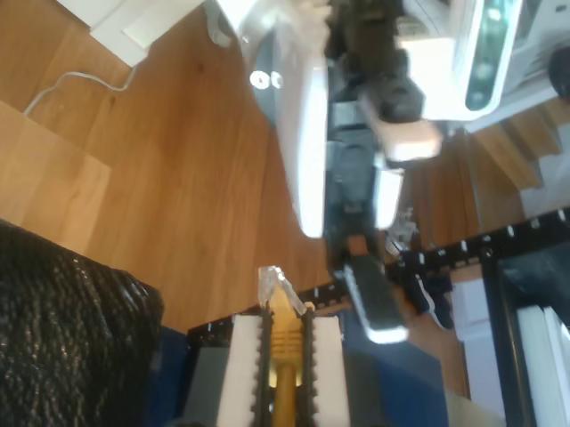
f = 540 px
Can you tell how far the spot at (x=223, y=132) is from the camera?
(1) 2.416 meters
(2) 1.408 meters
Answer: (1) 2.416 meters
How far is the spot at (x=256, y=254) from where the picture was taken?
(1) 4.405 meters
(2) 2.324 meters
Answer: (2) 2.324 meters
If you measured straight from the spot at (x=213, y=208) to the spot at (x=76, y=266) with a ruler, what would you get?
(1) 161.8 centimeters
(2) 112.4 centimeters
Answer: (1) 161.8 centimeters
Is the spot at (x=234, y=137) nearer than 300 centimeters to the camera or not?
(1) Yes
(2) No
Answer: (1) Yes
